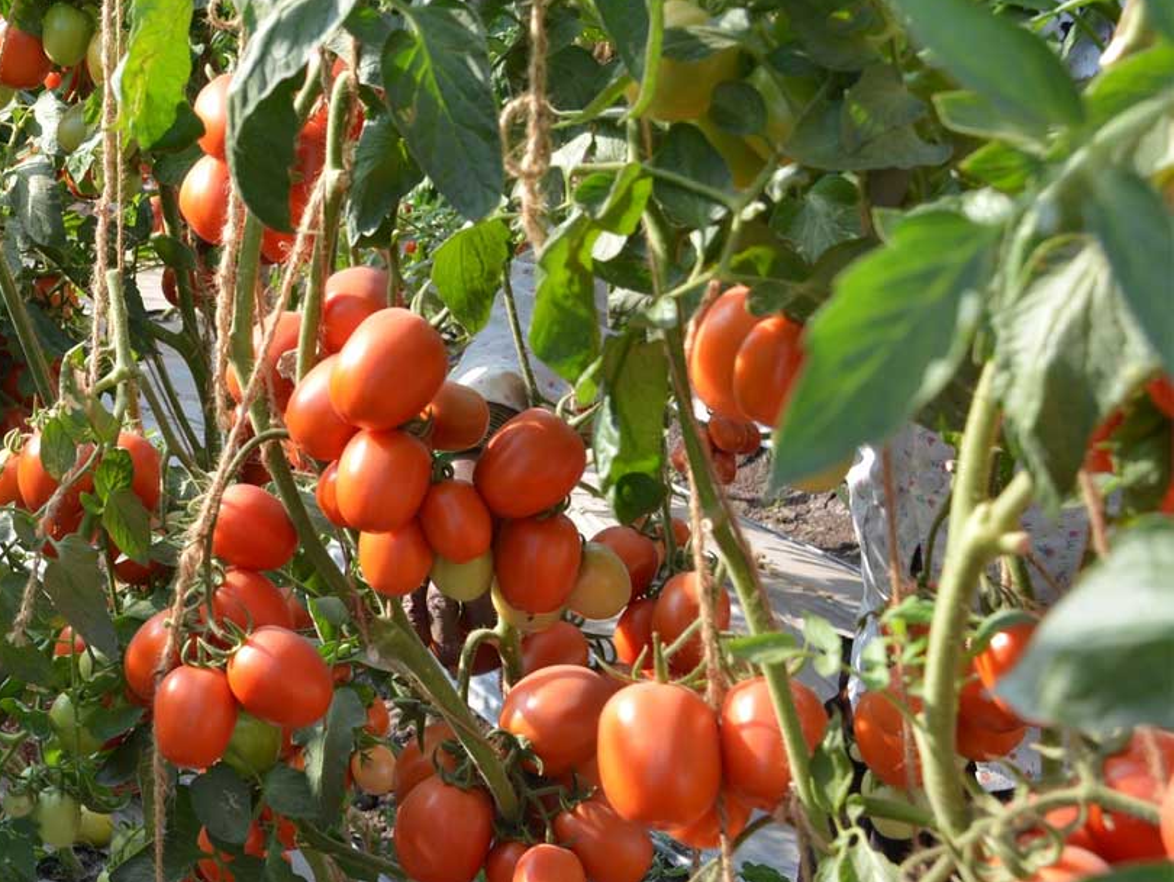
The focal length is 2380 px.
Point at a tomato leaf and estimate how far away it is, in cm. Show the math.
Pixel: (884, 341)
Edges: (781, 486), (970, 219)
Span in the image = √((970 − 781)² + (486 − 219)²) = 327 px
True span ≈ 8.4 cm
Depth = focal length × true span ÷ span in the image = 2380 × 8.4 ÷ 327 = 61.1 cm
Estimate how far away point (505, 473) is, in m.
1.117
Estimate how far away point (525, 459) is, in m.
1.111
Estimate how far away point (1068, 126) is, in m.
0.642
